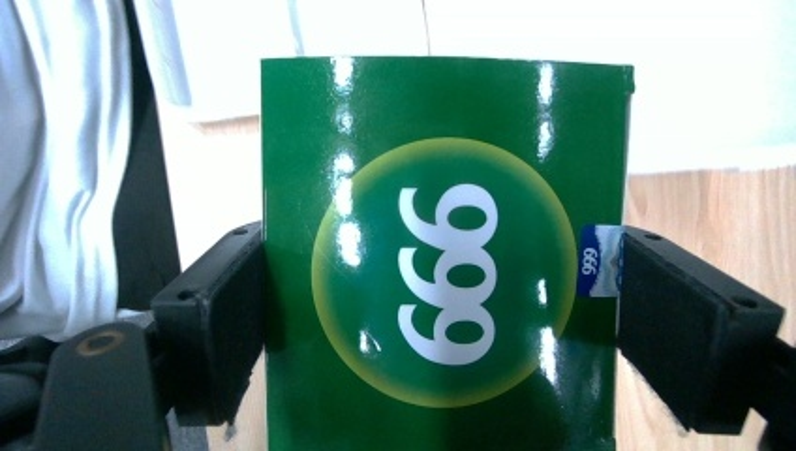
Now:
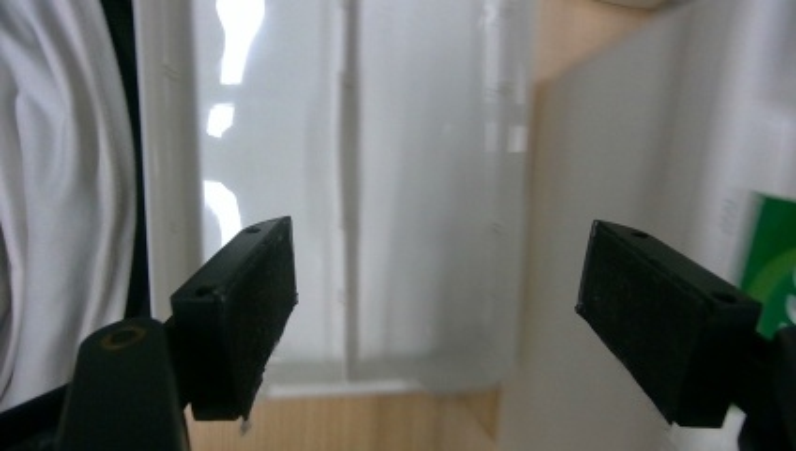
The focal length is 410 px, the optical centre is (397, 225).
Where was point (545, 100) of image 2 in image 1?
out of view
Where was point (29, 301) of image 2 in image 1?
[50, 92]
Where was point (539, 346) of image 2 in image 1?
hidden
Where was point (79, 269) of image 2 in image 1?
[85, 63]
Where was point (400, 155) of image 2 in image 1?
out of view
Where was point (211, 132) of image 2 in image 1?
out of view
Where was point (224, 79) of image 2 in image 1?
out of view
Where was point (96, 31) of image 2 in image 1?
out of view
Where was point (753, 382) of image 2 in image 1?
on the gripper
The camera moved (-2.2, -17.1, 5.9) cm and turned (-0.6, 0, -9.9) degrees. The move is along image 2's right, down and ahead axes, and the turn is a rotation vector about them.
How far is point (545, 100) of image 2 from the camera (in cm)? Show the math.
Match in image 1: out of view, so can't triangulate
Depth by eye: about 21.9 cm
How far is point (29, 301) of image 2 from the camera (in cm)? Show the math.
Match in image 1: (50, 92)
Lens distortion: small
With the camera's turn undone = (50, 92) rotated by (0.6, 0, 9.9) degrees = (77, 29)
Disparity in y = 29 - 301 = -272 px
Pixels from centre = 29 - 225 = -196 px
Depth = (focal length * move down - pixels from centre * move ahead) / disparity = (410 * (-17.1) - (-196) * 5.9) / (-272) = (-7011 - (-1156.4)) / (-272) = -5854.6 / (-272) = 21.5 cm
